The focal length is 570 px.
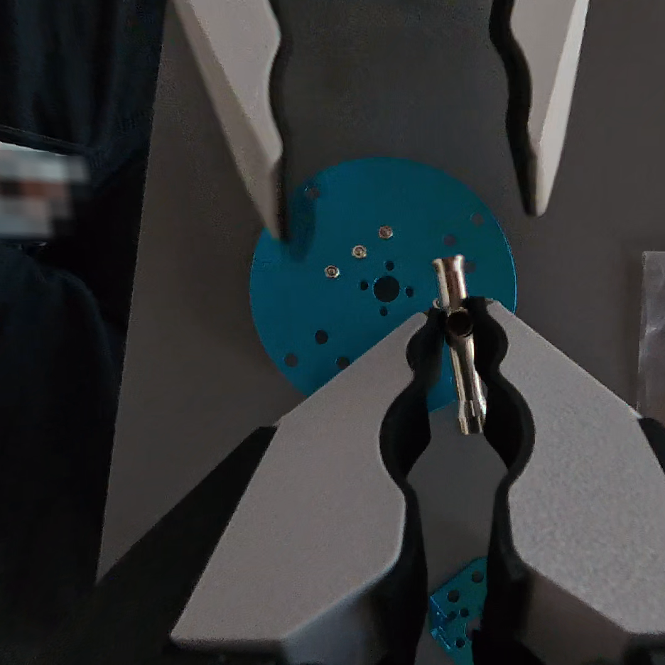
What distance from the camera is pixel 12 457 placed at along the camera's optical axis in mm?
345

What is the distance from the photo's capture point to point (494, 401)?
0.10 m

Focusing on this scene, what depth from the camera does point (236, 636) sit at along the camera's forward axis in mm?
67

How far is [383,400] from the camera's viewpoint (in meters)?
0.10

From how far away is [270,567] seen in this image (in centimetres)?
7.4

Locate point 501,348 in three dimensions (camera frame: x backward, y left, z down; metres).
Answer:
(-0.112, -0.035, 0.003)

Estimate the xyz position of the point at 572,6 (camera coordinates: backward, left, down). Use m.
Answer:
(-0.130, -0.057, -0.077)

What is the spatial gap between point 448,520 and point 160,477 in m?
0.09

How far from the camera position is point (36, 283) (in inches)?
14.88

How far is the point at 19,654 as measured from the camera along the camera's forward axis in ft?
1.19

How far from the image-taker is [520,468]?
82 millimetres

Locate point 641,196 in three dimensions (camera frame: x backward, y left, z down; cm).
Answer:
(-18.2, -10.8, -4.8)

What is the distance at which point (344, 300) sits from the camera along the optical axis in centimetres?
17.6
